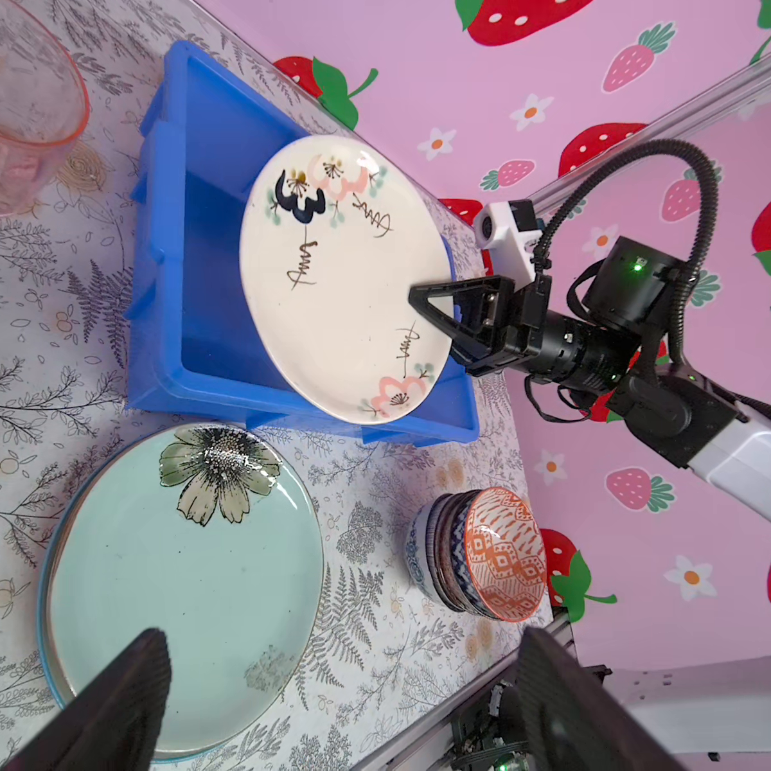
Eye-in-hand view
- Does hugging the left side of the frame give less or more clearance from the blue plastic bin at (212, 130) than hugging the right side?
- Less
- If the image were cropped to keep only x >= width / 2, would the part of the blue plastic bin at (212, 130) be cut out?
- Yes
